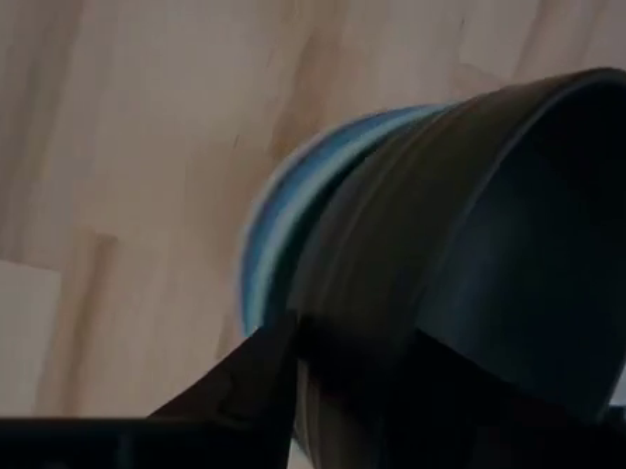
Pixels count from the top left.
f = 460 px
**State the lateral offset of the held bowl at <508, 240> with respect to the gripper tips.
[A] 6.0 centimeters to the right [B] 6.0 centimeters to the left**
[A]

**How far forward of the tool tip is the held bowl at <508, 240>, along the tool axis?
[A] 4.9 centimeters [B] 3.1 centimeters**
[A]

